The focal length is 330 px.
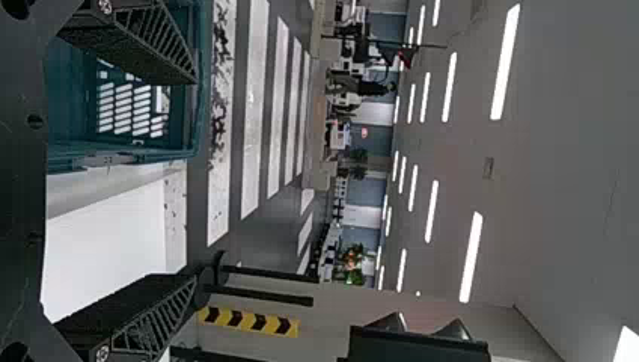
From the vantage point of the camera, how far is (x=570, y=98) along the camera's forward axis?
2537 mm

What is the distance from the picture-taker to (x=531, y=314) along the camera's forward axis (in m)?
2.736

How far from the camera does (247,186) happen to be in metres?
3.431

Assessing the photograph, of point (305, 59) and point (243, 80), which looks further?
point (305, 59)

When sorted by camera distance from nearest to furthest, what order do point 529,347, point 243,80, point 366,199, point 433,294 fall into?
point 529,347 < point 243,80 < point 433,294 < point 366,199

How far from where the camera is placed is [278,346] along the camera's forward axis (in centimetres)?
251.7

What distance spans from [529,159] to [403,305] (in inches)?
70.91

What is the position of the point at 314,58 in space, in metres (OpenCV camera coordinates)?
(-0.106, -2.371, 6.371)

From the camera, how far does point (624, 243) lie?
1.887m

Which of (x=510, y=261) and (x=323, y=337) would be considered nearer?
(x=323, y=337)

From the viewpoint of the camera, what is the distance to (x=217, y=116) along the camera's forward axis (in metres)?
2.560

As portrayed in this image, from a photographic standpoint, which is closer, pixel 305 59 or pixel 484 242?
pixel 484 242

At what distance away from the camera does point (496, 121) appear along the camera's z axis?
3872 millimetres

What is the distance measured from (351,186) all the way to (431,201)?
850.1 cm

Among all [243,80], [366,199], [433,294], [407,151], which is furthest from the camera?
[366,199]

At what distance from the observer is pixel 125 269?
1.796 feet

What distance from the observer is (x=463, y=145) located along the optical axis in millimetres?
5039

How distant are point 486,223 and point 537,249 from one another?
3.702ft

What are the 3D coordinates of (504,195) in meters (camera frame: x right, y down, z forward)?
(1.980, 0.171, 3.491)

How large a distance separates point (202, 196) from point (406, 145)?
918.2 cm

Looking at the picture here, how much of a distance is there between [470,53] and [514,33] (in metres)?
1.573

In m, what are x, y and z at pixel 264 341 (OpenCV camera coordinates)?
(-0.429, 1.262, 2.527)

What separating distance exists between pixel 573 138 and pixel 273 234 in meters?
3.653
